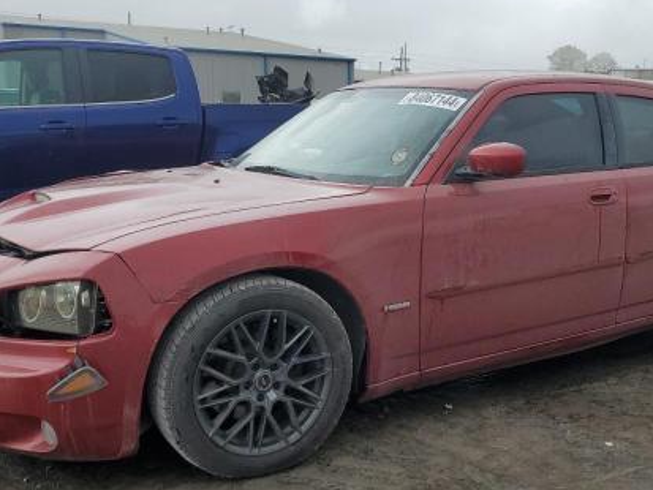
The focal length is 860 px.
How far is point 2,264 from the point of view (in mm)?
3064

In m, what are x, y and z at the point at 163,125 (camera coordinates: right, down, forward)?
(-1.33, -0.98, 7.22)

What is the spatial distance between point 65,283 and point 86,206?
67 centimetres

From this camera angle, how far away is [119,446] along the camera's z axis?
290cm

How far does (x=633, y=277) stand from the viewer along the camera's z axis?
13.3 feet

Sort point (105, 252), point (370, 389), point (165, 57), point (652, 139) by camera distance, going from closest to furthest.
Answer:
point (105, 252) < point (370, 389) < point (652, 139) < point (165, 57)

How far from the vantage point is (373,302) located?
3276 mm

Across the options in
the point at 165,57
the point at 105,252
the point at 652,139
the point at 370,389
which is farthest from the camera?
the point at 165,57

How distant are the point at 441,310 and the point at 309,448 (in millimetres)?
768

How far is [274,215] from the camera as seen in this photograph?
3.13 meters

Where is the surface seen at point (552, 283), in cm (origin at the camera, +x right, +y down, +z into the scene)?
(100, 17, 376)

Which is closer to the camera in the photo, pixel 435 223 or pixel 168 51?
pixel 435 223

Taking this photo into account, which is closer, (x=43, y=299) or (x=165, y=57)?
(x=43, y=299)

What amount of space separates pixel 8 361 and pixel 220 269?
74 centimetres

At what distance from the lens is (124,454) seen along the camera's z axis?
2919mm

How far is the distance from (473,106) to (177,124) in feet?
13.4

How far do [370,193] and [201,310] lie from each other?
33.8 inches

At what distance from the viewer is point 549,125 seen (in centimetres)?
394

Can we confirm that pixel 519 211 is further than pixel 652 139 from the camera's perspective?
No

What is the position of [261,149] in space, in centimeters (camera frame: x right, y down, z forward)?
(-32, -47, 433)

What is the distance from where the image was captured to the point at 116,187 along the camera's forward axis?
3.76m

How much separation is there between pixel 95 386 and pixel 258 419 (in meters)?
0.60

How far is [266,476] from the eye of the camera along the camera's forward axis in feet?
10.1
